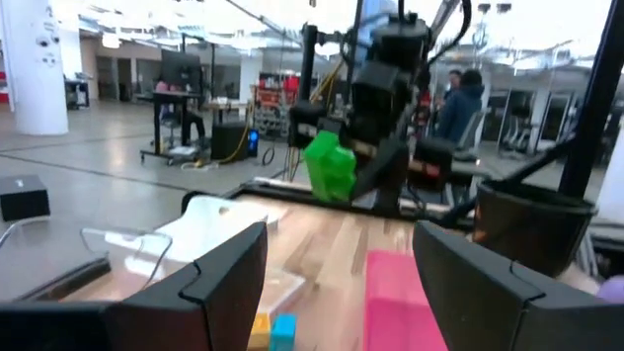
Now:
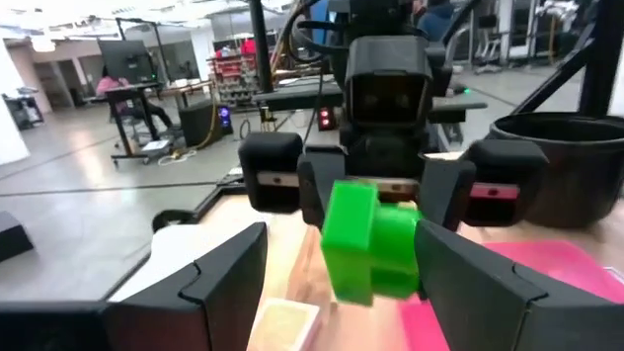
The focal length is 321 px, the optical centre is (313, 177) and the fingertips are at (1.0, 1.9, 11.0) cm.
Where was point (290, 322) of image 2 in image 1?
[279, 283]
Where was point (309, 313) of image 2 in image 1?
[296, 281]
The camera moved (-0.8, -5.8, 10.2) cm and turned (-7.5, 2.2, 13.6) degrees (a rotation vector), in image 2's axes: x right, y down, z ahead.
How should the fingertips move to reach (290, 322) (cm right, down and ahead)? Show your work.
Same point in image 1: (279, 283)
Lens distortion: small
With the camera's turn undone = (279, 283) rotated by (7.5, -2.2, -13.6) degrees = (288, 245)
Shift in y = 245 - 322 = -77 px
Pixels from centre = 245 - 177 = 68 px
Depth = (focal length · move down - pixels from centre · move ahead) / shift = (321 · (-5.8) - 68 · 10.2) / (-77) = (-1861.8 - 693.6) / (-77) = -2555.4 / (-77) = 33.2 cm
Right of the camera = (x - centre x) · depth / focal length = (290 - 313) · 33.2 / 321 = -2.4 cm
Down from the camera = (y - centre y) · depth / focal length = (322 - 177) · 33.2 / 321 = 15.0 cm
Offset = (right, down, depth) - fingertips = (-2.4, 15.0, 33.2) - (1.0, 1.9, 11.0) = (-3.4, 13.1, 22.2) cm
If I closed now, would that point be between the fingertips? no
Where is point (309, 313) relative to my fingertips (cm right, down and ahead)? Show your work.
Same point in image 1: (296, 281)
Lens distortion: small
With the camera's turn undone = (296, 281) rotated by (7.5, -2.2, -13.6) degrees = (304, 239)
Shift in y = 239 - 313 = -74 px
Pixels from centre = 239 - 177 = 62 px
Depth = (focal length · move down - pixels from centre · move ahead) / shift = (321 · (-5.8) - 62 · 10.2) / (-74) = (-1861.8 - 632.4) / (-74) = -2494.2 / (-74) = 33.7 cm
Right of the camera = (x - centre x) · depth / focal length = (309 - 313) · 33.7 / 321 = -0.4 cm
Down from the camera = (y - centre y) · depth / focal length = (313 - 177) · 33.7 / 321 = 14.3 cm
Offset = (right, down, depth) - fingertips = (-0.4, 14.3, 33.7) - (1.0, 1.9, 11.0) = (-1.4, 12.4, 22.7) cm
If I closed now, would that point be between the fingertips? no
